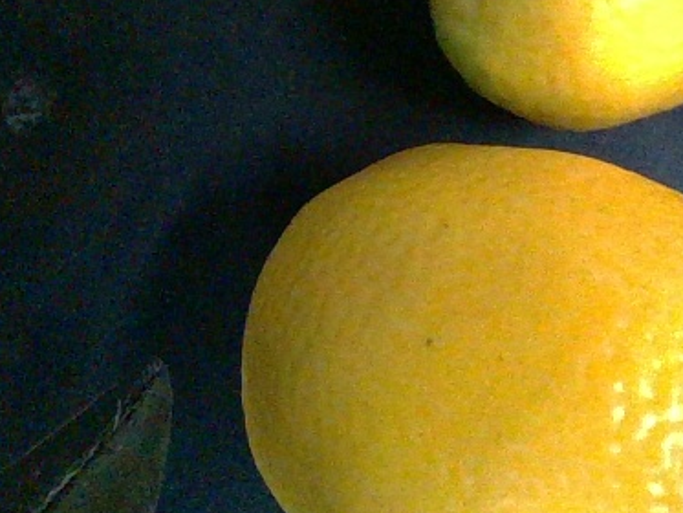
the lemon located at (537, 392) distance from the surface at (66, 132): 11.1 centimetres
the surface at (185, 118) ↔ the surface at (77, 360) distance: 5.1 centimetres
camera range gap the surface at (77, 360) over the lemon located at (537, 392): 7.1 centimetres
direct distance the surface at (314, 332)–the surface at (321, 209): 2.0 centimetres
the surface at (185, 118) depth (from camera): 14.3 centimetres
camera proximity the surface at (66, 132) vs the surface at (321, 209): the surface at (321, 209)
